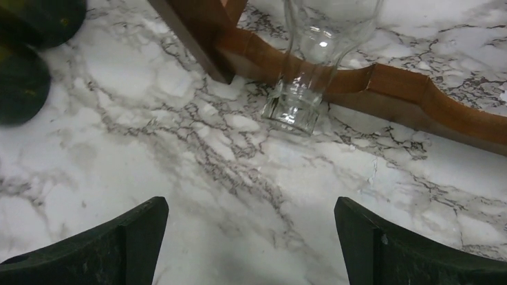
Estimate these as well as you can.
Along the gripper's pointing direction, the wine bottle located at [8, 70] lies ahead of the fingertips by four inches.
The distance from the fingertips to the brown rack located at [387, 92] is three inches.
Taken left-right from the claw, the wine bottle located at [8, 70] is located seven inches left.
